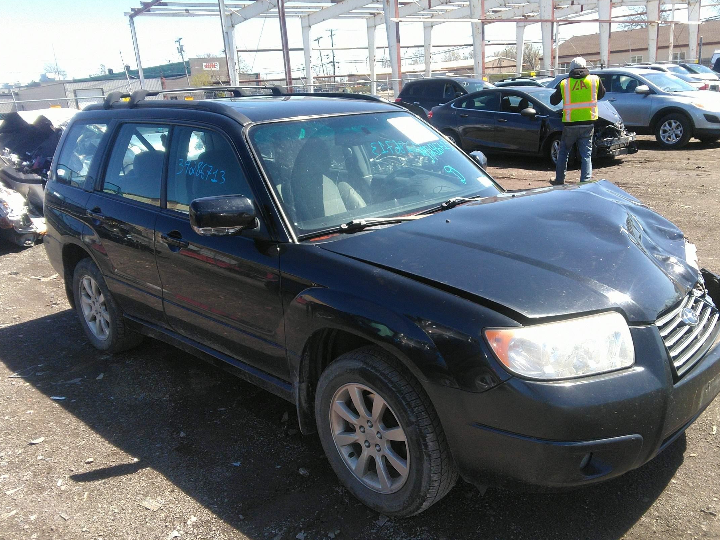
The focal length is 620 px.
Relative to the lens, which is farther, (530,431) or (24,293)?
(24,293)

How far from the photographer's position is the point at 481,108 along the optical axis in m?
13.1

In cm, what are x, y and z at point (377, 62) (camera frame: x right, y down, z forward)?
(93, -1083, 3275)

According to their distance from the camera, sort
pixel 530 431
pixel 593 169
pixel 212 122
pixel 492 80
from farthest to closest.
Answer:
pixel 492 80
pixel 593 169
pixel 212 122
pixel 530 431

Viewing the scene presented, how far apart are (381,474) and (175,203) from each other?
2.10m

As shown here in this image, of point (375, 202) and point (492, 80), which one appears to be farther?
point (492, 80)

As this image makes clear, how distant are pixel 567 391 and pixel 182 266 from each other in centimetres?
239

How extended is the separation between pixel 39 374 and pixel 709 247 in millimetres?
6436

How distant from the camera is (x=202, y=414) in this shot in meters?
3.96

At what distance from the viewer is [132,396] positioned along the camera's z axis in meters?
4.28

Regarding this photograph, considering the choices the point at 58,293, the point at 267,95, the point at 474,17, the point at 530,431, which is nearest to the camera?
the point at 530,431

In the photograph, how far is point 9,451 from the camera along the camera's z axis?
370cm

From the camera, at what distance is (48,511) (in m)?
3.08

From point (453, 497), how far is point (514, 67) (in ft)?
173

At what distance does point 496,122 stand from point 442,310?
11.0 m

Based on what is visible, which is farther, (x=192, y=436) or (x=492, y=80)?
(x=492, y=80)

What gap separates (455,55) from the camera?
2209 inches

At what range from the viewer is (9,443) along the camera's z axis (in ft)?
12.4

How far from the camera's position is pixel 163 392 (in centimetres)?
430

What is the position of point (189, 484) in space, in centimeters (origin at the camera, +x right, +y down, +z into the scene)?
(-89, 112, 321)

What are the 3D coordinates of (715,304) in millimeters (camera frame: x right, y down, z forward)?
(1823, 175, 3155)

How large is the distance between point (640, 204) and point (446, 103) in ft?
38.3

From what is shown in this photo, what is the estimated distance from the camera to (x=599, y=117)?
1150 cm
